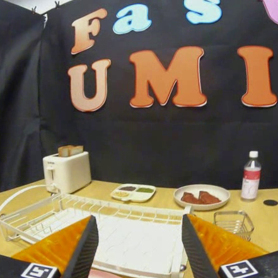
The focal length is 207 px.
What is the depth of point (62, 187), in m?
0.675
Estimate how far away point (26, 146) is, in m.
1.060
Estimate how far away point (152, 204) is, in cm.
61.8
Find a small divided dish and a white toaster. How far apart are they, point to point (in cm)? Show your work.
Small divided dish: pixel (133, 192), depth ≈ 70.2 cm
White toaster: pixel (67, 171), depth ≈ 68.5 cm
Gap in the image plane ≈ 24.7 cm
Depth gap = 70.2 - 68.5 = 1.7 cm
Straight-line distance = sqrt(gap in the image plane^2 + depth gap^2) = sqrt(24.7^2 + 1.7^2) = 24.8 cm
